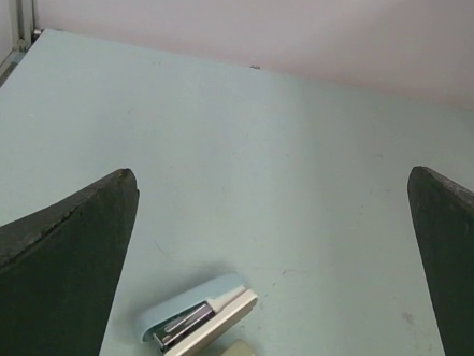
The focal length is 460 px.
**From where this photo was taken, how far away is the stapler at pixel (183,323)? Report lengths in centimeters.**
38.8 cm

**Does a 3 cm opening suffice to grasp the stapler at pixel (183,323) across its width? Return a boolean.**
false

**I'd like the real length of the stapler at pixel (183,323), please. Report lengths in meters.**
0.094 m

